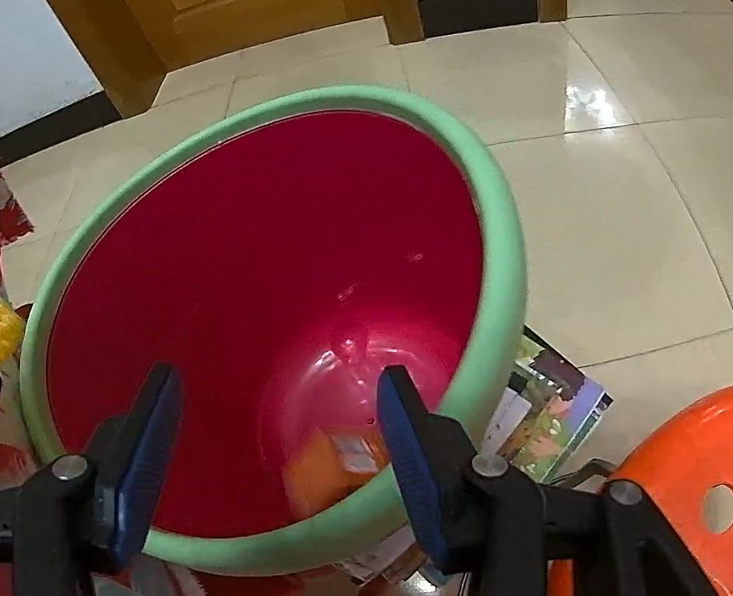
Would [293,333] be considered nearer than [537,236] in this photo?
Yes

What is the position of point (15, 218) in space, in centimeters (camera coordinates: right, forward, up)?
(-36.0, 39.1, 7.6)

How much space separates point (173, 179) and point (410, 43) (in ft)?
3.77

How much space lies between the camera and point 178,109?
1.28 m

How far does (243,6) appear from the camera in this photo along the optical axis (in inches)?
49.41

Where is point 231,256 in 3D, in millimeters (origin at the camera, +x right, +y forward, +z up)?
(-95, 328, 29)

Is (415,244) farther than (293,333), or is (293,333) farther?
(293,333)

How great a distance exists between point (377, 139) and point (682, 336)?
0.68 m

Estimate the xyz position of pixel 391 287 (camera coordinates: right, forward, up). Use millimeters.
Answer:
(20, 385, 9)

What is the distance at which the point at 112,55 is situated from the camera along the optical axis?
114.8 cm

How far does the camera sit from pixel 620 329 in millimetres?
693

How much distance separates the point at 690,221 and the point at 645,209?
0.10m

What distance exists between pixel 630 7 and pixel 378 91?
1.46 m

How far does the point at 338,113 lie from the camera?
0.25m

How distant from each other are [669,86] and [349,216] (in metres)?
1.10

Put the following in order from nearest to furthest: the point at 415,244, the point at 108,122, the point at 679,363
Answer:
1. the point at 415,244
2. the point at 679,363
3. the point at 108,122

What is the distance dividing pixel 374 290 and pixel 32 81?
59.43 inches

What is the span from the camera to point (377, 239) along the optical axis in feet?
1.10

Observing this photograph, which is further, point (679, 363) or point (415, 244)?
point (679, 363)

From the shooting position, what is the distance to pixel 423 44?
1.18 metres

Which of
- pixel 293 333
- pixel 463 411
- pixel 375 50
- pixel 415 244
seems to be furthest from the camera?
pixel 375 50

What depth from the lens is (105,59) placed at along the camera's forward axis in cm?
113.8

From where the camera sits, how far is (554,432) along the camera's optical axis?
0.38m
